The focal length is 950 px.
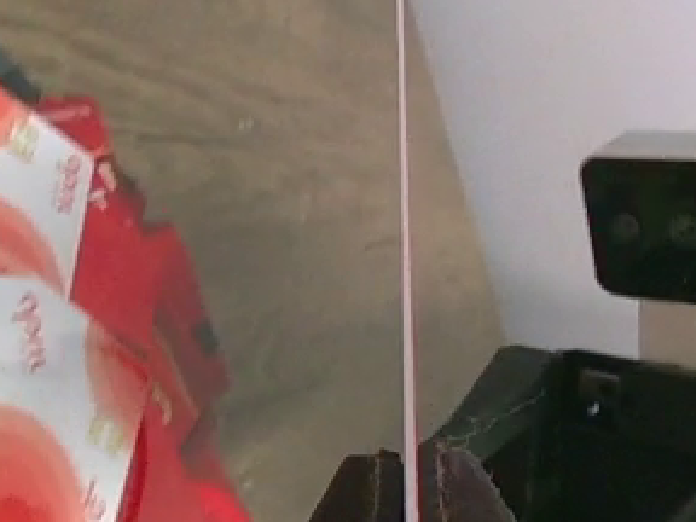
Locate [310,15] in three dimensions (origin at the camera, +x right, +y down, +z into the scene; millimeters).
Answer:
(-21, -136, 516)

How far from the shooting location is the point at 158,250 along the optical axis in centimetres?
31.8

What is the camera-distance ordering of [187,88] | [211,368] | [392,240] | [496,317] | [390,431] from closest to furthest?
[211,368] < [187,88] < [390,431] < [392,240] < [496,317]

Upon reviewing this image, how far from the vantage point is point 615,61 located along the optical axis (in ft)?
2.38

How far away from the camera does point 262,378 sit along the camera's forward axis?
365 millimetres

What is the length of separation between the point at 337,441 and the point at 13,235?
19.6 centimetres

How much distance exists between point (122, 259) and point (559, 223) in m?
0.51

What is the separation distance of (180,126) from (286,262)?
0.271ft

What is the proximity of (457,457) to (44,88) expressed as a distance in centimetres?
23.5

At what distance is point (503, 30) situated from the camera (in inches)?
29.65

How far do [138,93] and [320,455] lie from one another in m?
0.16

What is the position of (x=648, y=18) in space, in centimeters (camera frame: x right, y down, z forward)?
(23.5, -18.9, 71.4)

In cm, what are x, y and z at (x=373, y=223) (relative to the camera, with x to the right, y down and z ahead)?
(1.4, -2.1, 52.2)

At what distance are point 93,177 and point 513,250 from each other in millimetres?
511

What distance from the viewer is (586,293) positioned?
0.74 metres

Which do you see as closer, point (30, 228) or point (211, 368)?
point (30, 228)

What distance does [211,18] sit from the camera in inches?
15.94

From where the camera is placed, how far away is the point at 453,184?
2.323 ft

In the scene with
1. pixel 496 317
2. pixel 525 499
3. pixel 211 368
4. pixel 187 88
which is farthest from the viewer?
pixel 496 317

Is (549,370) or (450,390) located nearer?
(549,370)

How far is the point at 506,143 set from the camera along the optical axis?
0.76 meters

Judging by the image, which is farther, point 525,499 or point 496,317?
point 496,317

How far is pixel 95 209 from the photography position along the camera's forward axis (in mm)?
288
